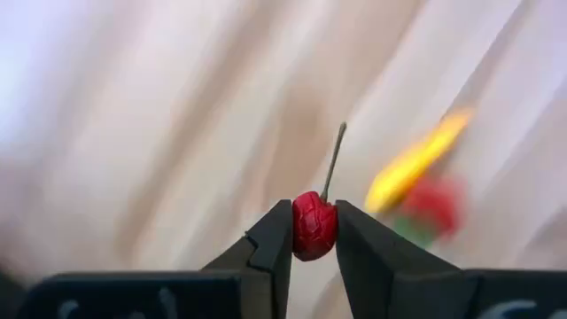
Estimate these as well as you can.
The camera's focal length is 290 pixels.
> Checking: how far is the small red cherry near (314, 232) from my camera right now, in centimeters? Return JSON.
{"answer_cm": 9.3}
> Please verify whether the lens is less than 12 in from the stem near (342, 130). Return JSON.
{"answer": true}
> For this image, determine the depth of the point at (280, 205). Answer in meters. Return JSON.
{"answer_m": 0.100}
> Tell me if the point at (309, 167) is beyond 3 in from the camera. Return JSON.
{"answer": true}
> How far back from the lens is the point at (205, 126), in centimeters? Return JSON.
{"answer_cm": 16.7}
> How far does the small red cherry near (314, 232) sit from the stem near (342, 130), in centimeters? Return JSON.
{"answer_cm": 8.5}
